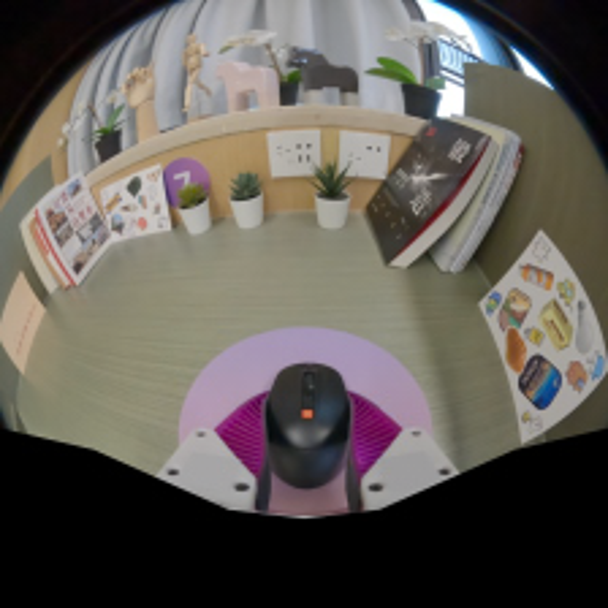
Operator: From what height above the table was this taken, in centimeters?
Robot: 21.1 cm.
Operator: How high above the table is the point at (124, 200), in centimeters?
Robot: 9.7 cm.
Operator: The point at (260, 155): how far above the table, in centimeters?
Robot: 12.2 cm.
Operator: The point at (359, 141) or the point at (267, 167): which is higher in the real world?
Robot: The point at (359, 141).
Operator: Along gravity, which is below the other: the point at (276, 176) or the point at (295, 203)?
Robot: The point at (295, 203).
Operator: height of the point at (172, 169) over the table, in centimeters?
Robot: 12.8 cm.
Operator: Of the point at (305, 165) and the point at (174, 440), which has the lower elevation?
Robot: The point at (174, 440).
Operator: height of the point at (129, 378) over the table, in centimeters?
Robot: 0.0 cm.
